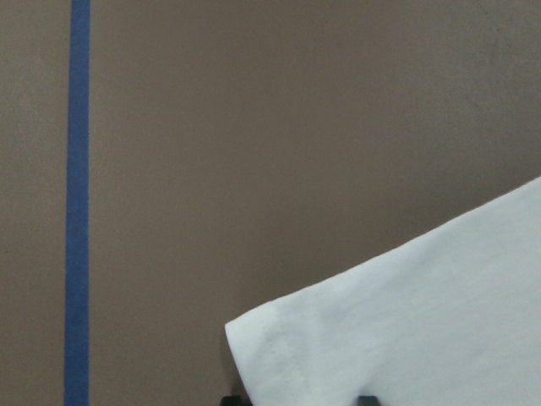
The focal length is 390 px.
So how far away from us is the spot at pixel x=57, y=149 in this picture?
Around 7.1 inches.
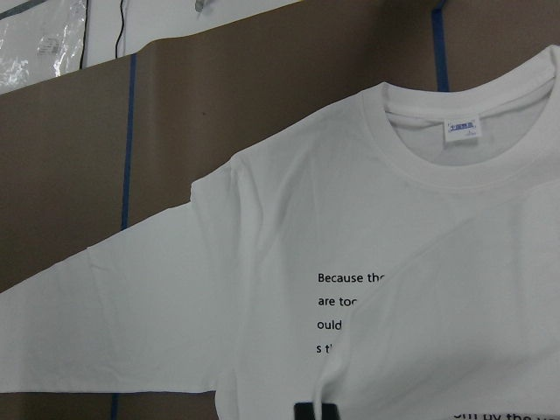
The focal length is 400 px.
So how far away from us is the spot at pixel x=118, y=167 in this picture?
Around 21.3 inches.
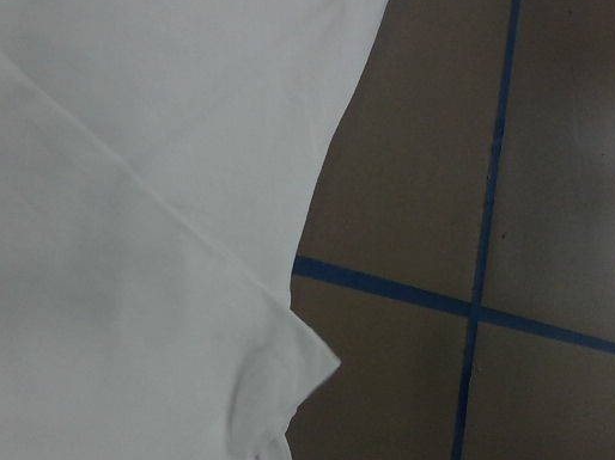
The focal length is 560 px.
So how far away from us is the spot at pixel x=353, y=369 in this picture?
Around 11.4 inches.
